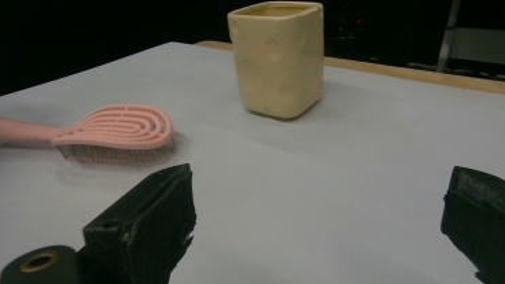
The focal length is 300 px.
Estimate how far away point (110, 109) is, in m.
0.320
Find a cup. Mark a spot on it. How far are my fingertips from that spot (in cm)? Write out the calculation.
Where the fingertips would meet: pixel (311, 181), depth ≈ 11.2 cm
Cup: pixel (277, 58), depth ≈ 29.4 cm
Forward = object depth - fingertip depth = 29.4 - 11.2 = 18.2 cm
Right of the fingertips ≈ -1.8 cm
Down from the fingertips ≈ -11.1 cm
Distance = √(forward² + right² + down²) = √(18.2² + (-1.8)² + (-11.1)²) = 21.4 cm
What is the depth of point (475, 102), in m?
0.343
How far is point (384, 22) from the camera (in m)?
1.678
